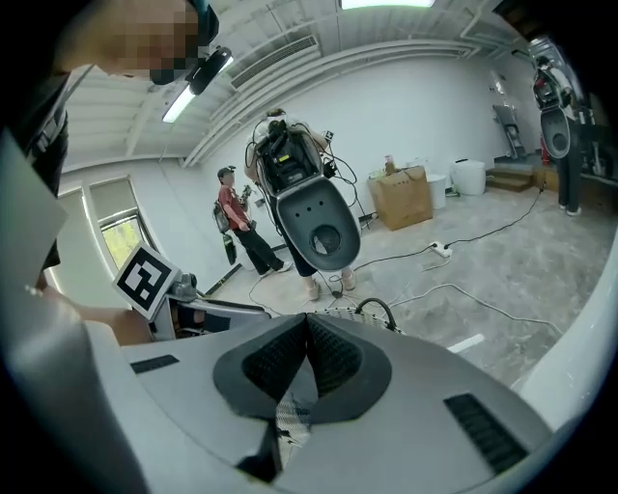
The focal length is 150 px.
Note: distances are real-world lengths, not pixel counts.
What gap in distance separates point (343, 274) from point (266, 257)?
1105 mm

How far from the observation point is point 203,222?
2.53m

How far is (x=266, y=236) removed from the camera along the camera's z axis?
9.777 ft

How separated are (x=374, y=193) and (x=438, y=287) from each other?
5.348 ft

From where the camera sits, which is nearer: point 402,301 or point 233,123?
point 402,301

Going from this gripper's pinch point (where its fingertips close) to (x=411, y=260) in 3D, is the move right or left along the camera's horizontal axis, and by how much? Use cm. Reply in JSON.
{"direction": "right", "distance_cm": 88.3}

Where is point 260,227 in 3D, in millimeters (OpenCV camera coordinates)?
(-987, -355, 2909)

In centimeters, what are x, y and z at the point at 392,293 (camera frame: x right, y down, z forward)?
(57.7, 33.9, 88.8)

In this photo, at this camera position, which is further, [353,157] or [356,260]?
[353,157]

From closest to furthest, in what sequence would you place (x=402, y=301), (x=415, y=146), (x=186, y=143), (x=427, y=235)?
1. (x=402, y=301)
2. (x=427, y=235)
3. (x=415, y=146)
4. (x=186, y=143)

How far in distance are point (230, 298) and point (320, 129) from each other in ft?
9.62

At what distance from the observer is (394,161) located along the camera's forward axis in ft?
6.34

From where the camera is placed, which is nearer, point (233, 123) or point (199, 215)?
point (233, 123)

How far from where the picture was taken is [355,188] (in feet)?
7.37

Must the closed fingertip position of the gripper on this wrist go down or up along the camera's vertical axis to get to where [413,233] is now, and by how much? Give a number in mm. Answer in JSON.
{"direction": "up", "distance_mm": 168}

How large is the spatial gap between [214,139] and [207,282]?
2.61 meters

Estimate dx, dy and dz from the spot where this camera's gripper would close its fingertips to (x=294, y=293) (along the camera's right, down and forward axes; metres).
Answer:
(-0.123, 0.438, 1.291)

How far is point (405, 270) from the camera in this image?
3.331 feet

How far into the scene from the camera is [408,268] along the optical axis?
1.01 m

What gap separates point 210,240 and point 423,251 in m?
3.33

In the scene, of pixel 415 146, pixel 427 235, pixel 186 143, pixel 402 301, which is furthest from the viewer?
pixel 186 143

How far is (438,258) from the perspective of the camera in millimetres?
928

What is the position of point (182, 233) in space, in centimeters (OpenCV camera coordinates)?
(-224.0, -18.6, 211.1)

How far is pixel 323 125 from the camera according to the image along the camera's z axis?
1945mm

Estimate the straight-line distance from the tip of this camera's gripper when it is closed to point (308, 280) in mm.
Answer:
1075

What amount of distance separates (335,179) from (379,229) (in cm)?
107.0

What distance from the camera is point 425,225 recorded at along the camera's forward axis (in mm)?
1425
